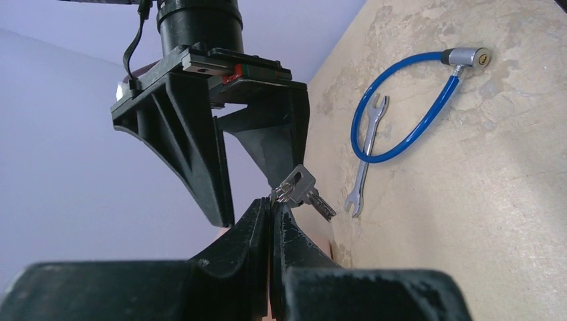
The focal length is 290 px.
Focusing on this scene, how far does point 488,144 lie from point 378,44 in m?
0.327

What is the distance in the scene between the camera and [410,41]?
478mm

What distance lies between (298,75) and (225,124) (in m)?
0.696

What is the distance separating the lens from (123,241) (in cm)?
65.7

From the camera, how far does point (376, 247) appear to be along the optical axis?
1.462ft

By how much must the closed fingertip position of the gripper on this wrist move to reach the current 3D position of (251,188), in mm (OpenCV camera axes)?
(-100, 51, 708)

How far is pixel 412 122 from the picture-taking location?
1.424 feet

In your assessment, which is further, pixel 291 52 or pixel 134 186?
pixel 291 52

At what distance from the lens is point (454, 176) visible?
0.350 m

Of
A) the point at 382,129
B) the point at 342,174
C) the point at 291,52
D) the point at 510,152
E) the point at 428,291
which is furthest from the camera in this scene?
the point at 291,52

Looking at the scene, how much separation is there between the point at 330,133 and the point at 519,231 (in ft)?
1.419

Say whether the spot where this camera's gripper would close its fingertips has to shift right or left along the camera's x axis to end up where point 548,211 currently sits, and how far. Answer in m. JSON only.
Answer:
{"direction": "right", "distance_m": 0.244}

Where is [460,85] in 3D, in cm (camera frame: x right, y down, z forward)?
(22.5, -10.1, 37.1)

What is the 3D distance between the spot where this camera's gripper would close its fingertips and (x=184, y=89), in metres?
0.078

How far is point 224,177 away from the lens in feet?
0.510

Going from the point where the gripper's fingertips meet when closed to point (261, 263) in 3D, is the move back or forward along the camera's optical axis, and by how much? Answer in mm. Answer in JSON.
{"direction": "back", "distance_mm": 49}

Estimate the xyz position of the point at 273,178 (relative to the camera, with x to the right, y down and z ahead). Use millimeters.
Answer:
(-10, 11, 205)

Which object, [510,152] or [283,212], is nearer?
[283,212]

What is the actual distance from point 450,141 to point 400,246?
15.7 centimetres

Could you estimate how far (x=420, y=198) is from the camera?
389 mm

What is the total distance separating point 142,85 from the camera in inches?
7.35

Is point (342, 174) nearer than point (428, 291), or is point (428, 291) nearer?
point (428, 291)

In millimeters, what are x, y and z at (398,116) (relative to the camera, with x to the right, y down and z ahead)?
(179, -76, 467)

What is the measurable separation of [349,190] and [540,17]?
13.99 inches

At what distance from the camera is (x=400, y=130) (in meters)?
0.455

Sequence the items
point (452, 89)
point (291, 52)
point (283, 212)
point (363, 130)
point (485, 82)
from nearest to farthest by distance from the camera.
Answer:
1. point (283, 212)
2. point (485, 82)
3. point (452, 89)
4. point (363, 130)
5. point (291, 52)

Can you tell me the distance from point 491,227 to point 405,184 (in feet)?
0.438
